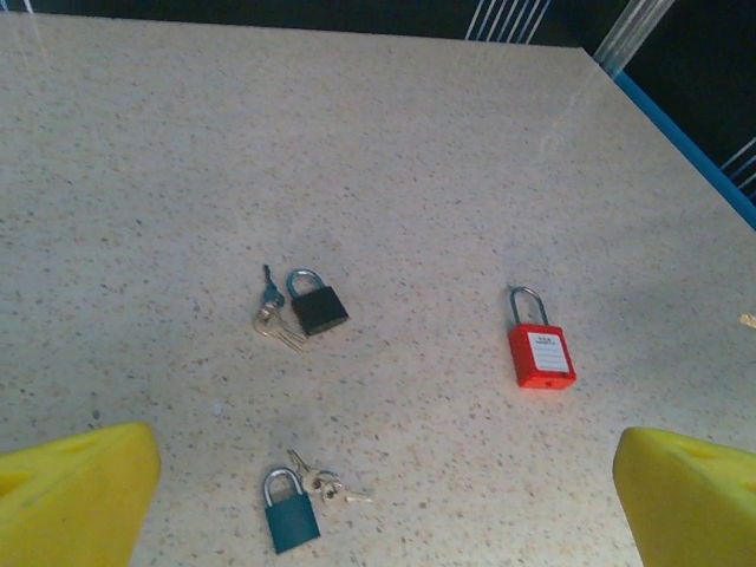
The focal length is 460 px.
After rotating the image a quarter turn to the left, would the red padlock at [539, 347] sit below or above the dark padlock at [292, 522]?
Above
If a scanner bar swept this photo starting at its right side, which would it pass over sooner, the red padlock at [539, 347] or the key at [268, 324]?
The red padlock
